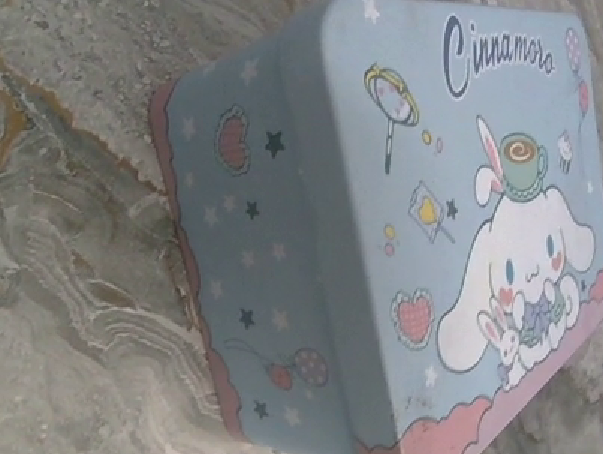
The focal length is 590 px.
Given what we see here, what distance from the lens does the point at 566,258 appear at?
0.225m

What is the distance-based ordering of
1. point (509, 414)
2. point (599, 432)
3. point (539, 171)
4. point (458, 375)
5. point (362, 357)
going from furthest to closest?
point (599, 432)
point (539, 171)
point (509, 414)
point (458, 375)
point (362, 357)

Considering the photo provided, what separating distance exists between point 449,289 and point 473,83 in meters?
0.062

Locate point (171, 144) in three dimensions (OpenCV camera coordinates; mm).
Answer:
(-39, -24, 179)

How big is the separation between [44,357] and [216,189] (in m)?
0.065

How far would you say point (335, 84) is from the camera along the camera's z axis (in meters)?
0.133

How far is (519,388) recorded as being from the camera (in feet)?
0.623

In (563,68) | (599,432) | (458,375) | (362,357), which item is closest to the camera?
(362,357)

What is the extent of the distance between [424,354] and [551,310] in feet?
0.277

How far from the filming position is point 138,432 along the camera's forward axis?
0.563 feet

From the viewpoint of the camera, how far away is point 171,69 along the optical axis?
19.3 cm

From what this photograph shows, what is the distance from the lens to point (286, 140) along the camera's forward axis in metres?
0.141

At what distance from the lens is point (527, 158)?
203 mm

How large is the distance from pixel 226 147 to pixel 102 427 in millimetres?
87

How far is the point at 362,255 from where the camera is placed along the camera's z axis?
0.136 m

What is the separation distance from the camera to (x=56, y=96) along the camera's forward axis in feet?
0.539

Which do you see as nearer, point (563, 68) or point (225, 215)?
point (225, 215)

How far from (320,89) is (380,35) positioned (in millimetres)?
26

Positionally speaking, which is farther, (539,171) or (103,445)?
(539,171)

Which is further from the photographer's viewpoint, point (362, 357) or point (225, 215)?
point (225, 215)

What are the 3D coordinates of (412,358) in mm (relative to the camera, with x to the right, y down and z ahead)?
(28, 33, 147)

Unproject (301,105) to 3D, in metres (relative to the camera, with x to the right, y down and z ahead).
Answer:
(0.000, -0.027, 0.136)

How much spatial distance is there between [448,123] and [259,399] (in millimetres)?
98
